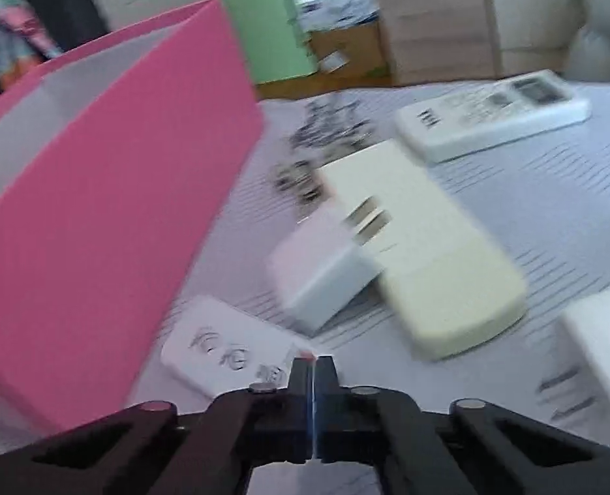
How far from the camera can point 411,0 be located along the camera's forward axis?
1.71 m

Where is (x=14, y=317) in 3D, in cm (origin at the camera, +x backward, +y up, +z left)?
(-15.6, -2.5, 10.8)

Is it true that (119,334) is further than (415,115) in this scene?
No

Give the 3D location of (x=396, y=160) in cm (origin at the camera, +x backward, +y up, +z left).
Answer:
(-25.6, 4.7, -4.9)

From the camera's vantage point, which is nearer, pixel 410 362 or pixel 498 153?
pixel 410 362

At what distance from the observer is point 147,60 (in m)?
0.24

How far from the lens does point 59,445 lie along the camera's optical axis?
71 mm

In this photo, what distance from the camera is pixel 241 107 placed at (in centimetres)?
33.7

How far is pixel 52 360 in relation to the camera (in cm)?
17.3

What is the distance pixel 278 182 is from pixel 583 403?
22.0cm

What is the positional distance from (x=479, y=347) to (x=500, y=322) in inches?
0.50

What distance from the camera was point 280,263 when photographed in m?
0.21

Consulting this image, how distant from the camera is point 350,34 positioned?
2.01 metres

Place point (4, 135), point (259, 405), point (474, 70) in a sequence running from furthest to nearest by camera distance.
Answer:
point (474, 70)
point (4, 135)
point (259, 405)

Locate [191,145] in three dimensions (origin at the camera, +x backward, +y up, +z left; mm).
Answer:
(-279, 60, 67)

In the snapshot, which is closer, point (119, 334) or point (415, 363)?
point (415, 363)

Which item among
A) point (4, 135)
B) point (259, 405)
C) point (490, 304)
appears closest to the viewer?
point (259, 405)

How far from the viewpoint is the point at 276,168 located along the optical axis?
31.4 centimetres

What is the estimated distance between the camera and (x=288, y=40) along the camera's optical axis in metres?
2.27

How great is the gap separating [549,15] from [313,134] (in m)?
1.72

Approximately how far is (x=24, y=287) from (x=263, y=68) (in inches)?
96.88

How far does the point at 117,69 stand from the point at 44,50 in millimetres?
826

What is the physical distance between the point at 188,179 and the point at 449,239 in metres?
0.15
